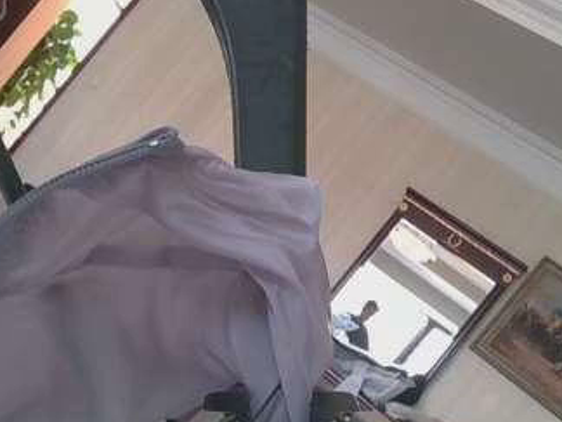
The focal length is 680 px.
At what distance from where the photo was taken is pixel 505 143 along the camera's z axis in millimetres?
3828

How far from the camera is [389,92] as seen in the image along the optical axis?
4.101m

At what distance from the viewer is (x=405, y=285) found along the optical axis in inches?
144.46

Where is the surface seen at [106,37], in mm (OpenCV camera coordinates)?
(-1228, -1218, 4786)

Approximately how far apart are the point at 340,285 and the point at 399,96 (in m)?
1.206

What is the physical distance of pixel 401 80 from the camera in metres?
4.105

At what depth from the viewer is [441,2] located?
10.585 ft

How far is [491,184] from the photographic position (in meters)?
3.777

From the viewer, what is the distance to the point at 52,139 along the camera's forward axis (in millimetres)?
4629

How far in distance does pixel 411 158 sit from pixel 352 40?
86.8 cm

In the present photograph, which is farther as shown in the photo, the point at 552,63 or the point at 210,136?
the point at 210,136

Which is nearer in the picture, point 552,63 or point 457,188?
point 552,63

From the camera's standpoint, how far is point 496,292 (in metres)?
3.549

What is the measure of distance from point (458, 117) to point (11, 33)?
11.154 feet

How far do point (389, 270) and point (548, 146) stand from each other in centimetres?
106.8

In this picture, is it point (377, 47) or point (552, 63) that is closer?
point (552, 63)

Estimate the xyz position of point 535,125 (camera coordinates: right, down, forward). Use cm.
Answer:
(132.7, -44.0, 365.5)
